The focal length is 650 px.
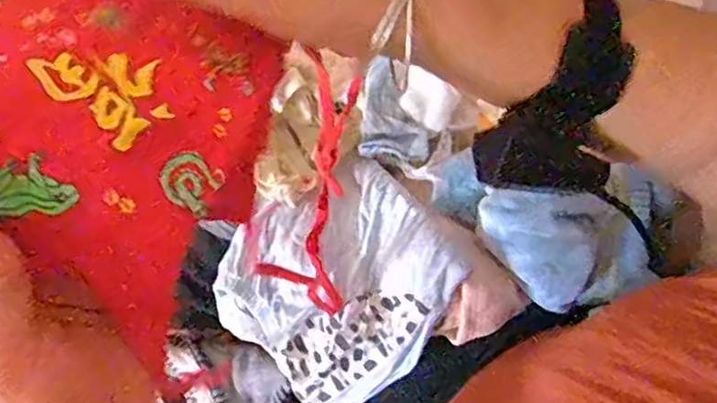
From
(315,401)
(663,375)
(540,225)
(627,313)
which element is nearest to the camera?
(663,375)

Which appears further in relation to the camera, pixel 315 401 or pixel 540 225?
pixel 315 401

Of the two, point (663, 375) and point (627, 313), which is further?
point (627, 313)

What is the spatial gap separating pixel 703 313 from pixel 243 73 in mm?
223

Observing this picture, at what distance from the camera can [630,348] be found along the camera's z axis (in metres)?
0.277

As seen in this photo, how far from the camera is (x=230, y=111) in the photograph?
0.287m

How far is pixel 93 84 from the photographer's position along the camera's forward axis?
0.265 m

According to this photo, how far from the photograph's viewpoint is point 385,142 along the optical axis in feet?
1.624

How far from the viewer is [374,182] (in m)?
0.489

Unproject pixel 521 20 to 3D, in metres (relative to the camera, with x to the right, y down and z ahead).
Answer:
(0.080, -0.089, 0.319)

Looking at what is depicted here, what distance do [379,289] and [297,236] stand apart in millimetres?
75

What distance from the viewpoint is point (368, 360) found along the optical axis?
0.462 meters

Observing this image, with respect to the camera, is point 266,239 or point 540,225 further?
point 266,239

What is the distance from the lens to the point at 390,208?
480 millimetres

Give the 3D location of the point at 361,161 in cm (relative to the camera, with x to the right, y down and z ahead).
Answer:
(0.3, -3.1, 50.7)

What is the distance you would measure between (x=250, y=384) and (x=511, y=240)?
271 millimetres

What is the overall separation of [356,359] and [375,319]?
0.108ft

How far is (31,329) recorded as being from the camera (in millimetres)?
241

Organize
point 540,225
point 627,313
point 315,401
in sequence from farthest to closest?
point 315,401, point 540,225, point 627,313

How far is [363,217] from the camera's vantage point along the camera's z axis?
48.3 cm

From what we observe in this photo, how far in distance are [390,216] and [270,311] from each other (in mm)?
115

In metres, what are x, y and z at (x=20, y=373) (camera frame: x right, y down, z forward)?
(-0.121, 0.062, 0.237)

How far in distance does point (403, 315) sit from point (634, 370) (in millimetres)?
204
